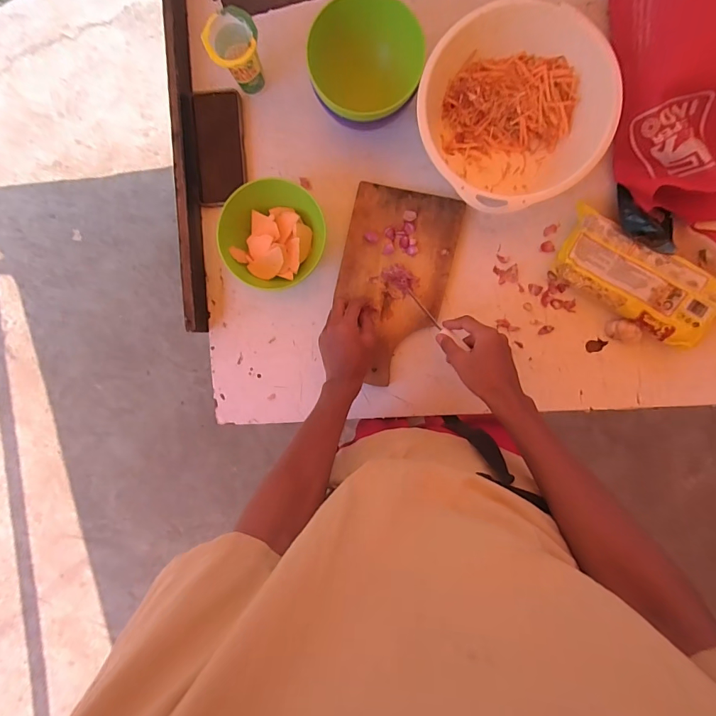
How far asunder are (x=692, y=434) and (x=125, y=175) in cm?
209.3

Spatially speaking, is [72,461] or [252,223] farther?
[72,461]

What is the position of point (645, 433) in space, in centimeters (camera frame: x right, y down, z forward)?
(96.5, 25.4, 134.4)

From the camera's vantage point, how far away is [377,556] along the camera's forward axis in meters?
0.297

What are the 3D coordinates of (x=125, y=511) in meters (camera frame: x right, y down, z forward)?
(-0.858, 0.569, 1.444)

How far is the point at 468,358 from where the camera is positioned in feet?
1.654

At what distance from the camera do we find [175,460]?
1448 mm

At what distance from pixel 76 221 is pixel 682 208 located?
1741 mm

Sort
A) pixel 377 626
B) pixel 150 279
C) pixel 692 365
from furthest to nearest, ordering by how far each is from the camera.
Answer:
pixel 150 279 → pixel 692 365 → pixel 377 626

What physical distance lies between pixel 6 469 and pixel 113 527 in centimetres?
47.1

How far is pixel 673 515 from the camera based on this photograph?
135.5cm

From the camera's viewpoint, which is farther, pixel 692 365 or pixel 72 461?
pixel 72 461

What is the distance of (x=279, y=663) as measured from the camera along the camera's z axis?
0.679 ft

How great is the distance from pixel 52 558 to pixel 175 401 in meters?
0.780

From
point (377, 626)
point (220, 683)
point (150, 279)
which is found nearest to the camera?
point (220, 683)

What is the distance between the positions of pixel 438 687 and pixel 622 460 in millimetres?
1474

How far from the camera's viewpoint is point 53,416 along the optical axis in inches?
57.78

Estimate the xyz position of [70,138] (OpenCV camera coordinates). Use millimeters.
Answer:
(-1027, -782, 1429)

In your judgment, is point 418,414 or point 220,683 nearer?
point 220,683

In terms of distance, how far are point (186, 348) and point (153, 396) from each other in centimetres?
22.9

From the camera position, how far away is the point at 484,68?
566 millimetres

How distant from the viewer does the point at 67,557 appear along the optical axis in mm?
1489

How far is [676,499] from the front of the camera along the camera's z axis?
4.430ft
